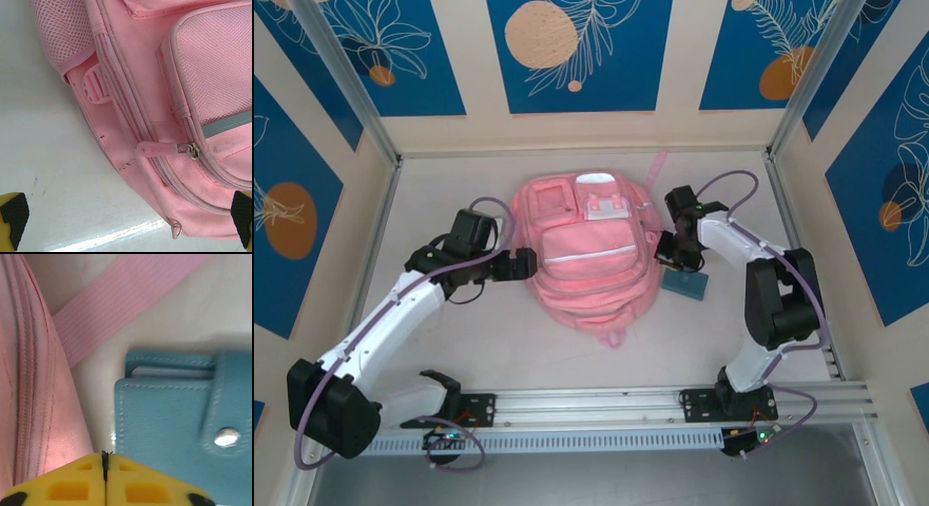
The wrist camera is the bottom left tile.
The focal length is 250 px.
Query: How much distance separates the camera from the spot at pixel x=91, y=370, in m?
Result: 0.131 metres
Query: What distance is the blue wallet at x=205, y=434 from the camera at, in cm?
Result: 12.2 centimetres
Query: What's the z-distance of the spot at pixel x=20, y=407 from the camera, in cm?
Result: 9.4 centimetres
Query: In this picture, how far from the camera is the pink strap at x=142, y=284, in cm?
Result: 11.3 centimetres
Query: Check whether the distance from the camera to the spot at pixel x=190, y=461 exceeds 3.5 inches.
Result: Yes
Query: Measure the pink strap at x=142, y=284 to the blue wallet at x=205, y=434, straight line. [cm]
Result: 7.7 centimetres
